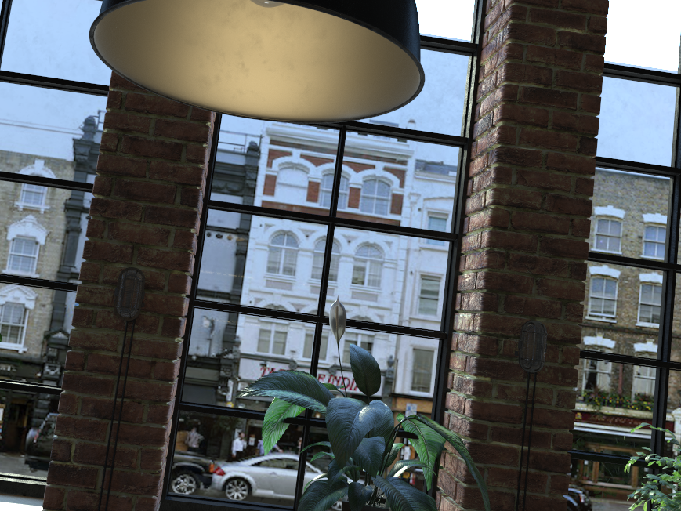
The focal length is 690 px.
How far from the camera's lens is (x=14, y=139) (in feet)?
7.34

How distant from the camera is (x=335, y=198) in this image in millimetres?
2379

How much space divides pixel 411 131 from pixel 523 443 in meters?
1.08

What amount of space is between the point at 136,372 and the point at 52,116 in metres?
0.95

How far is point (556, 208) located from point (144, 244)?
1.27 metres

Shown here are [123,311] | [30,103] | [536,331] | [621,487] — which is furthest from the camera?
[621,487]

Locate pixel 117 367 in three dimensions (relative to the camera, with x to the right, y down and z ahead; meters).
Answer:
(-0.65, 0.33, 1.96)

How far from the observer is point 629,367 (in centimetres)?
253

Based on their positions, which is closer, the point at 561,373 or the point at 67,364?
the point at 67,364

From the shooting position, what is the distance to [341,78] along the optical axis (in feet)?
4.31

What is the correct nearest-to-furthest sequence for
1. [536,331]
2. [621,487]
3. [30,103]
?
[536,331] < [30,103] < [621,487]

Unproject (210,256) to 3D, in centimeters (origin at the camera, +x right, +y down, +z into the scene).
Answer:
(-44, 0, 232)

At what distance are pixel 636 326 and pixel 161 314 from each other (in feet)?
5.43

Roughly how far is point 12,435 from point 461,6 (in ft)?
7.03

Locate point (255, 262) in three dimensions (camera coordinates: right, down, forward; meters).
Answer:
(-0.29, 0.02, 2.34)

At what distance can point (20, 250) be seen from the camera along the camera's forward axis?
7.25 ft

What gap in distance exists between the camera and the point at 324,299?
2.34 metres

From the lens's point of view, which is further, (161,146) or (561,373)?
(561,373)

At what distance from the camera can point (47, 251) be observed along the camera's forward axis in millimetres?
2224

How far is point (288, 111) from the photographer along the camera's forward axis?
53.1 inches

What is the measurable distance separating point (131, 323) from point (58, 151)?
71 cm

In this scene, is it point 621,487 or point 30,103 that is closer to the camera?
point 30,103

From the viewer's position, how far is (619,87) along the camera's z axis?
2617 millimetres
